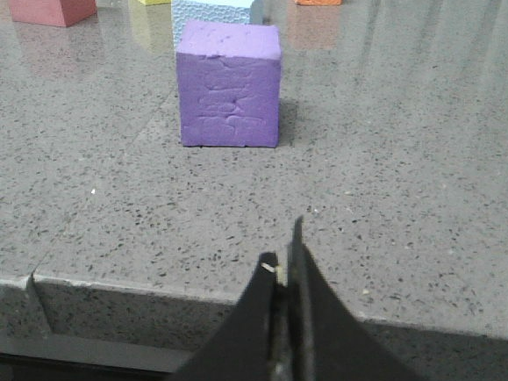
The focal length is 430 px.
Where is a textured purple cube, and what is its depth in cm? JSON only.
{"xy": [229, 61], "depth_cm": 23.8}
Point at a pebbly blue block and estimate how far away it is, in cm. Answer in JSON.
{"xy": [205, 2], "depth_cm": 32.1}
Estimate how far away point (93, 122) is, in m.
0.284
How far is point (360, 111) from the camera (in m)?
0.319
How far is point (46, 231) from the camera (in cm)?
20.0
